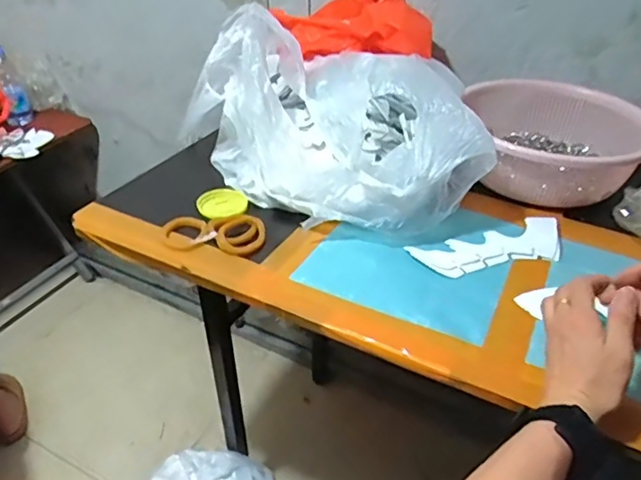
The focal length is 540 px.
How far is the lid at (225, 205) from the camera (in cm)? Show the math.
Opposite edges: (196, 207), (247, 199)
Actual size ≈ 7.2 cm
Size in the image = √((247 - 196)² + (207 - 199)²) = 52 px
Depth = focal length × actual size / size in the image = 540 × 7.2 / 52 = 74.8 cm
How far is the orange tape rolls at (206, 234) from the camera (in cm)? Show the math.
Opposite edges: (162, 235), (265, 235)
Actual size ≈ 13.3 cm
Size in the image = 265 - 162 = 103 px
Depth = focal length × actual size / size in the image = 540 × 13.3 / 103 = 69.7 cm
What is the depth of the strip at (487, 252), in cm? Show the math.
Opposite edges: (411, 256), (558, 231)
Actual size ≈ 18.5 cm
Size in the image = √((558 - 411)² + (256 - 231)²) = 149 px
Depth = focal length × actual size / size in the image = 540 × 18.5 / 149 = 67.0 cm
